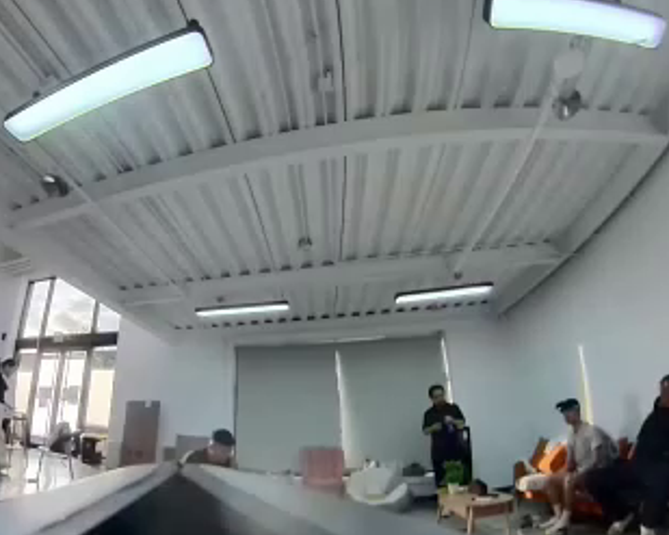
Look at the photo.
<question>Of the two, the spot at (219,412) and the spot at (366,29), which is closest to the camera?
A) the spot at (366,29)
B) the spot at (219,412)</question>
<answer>A)</answer>
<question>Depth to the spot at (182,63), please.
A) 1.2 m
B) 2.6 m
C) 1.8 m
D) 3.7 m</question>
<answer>A)</answer>
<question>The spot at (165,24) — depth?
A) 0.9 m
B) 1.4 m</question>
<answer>B)</answer>
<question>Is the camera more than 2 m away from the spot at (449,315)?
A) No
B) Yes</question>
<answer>B)</answer>
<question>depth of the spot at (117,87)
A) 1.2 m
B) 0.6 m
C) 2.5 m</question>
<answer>A)</answer>
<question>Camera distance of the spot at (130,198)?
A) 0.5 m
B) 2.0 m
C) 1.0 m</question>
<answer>B)</answer>
